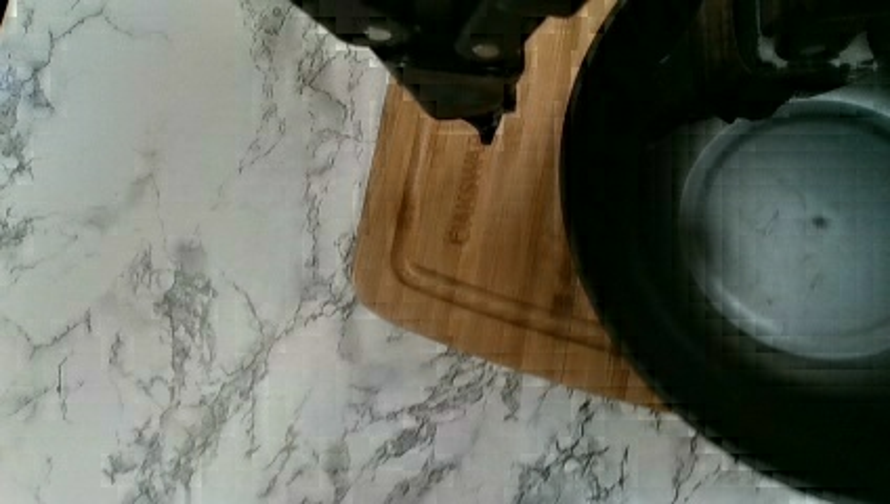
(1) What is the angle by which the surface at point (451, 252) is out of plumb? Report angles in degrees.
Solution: 88
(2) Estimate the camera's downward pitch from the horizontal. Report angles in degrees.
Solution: 74
